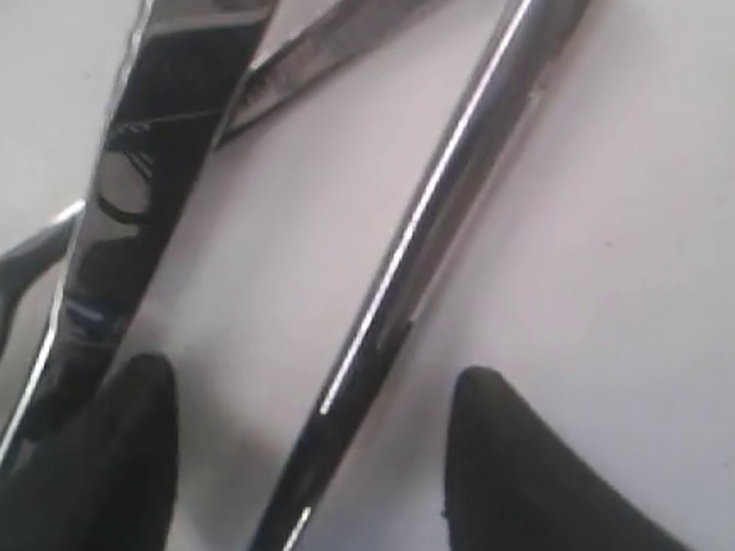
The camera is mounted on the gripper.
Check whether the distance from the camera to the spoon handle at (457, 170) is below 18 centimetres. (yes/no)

Yes

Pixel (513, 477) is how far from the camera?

10.3 centimetres

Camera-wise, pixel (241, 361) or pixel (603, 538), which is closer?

Pixel (603, 538)

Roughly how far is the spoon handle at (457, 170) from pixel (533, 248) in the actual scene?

1.6 centimetres

